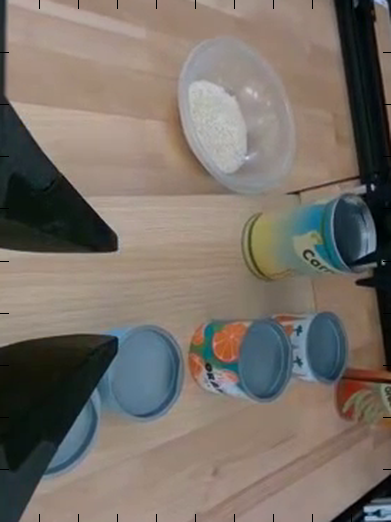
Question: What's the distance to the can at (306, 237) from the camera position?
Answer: Roughly 38.9 cm.

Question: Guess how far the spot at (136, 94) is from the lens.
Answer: It's roughly 43.4 cm from the lens.

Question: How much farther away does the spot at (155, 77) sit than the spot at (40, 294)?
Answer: 14.2 cm farther.

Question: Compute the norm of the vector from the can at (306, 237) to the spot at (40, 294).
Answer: Just about 21.6 cm.

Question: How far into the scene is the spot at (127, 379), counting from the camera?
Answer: Depth: 31.7 cm.

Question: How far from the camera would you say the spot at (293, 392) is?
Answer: The camera is 54.2 cm from the spot at (293, 392).

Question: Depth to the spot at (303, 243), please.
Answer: The camera is 39.3 cm from the spot at (303, 243).

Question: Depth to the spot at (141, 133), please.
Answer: Roughly 43.4 cm.

